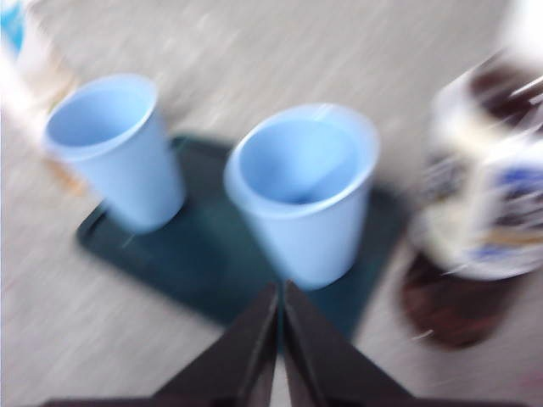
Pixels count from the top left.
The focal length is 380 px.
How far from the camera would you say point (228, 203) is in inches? I'd say 13.9 inches.
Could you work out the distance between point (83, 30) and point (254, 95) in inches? My estimate is 15.5 inches.
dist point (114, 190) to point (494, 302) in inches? My estimate is 10.3 inches.
